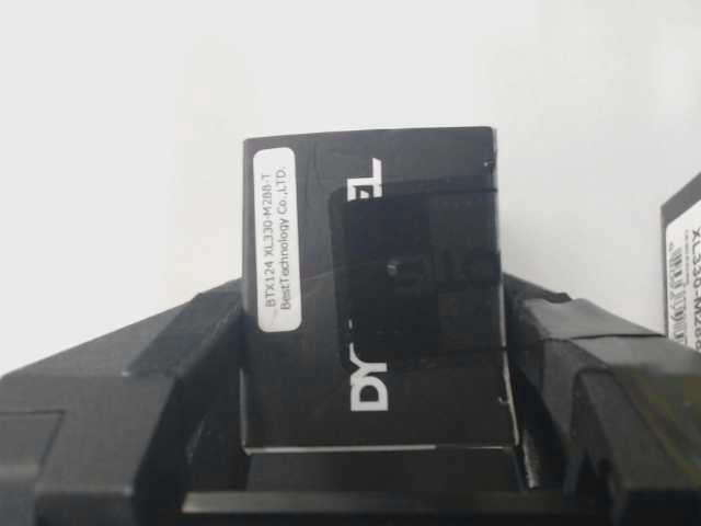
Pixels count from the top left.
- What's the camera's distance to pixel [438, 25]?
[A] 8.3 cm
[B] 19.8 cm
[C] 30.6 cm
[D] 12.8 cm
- B
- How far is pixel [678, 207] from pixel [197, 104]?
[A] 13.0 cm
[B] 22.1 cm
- A
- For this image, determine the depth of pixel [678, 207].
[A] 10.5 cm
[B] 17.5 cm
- B
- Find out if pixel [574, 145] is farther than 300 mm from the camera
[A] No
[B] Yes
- A
